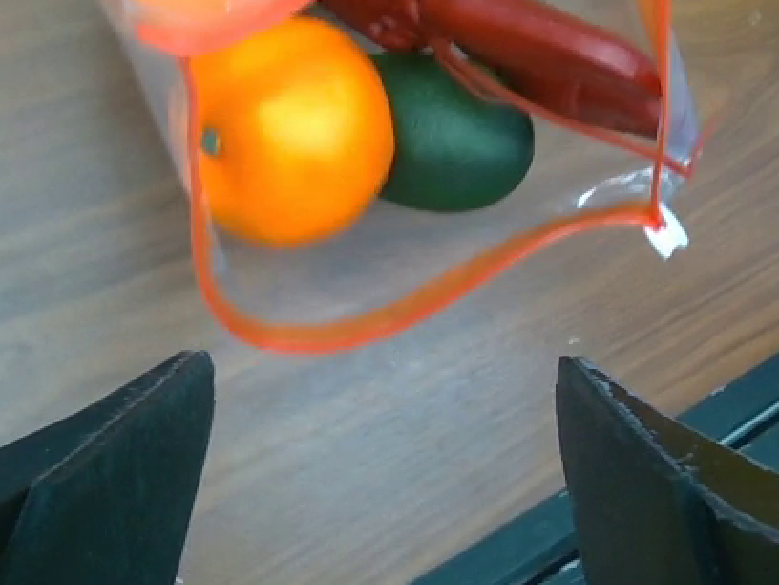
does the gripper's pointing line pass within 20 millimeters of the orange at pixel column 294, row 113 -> No
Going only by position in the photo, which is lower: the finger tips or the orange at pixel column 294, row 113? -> In the photo, the finger tips appear lower than the orange at pixel column 294, row 113.
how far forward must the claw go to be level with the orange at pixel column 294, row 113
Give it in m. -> I'd say 0.092 meters.
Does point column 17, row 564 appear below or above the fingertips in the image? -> In the image, point column 17, row 564 is below the fingertips.
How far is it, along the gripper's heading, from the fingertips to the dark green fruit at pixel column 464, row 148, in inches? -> 4.2 inches.
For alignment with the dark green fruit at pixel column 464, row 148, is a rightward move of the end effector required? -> Yes
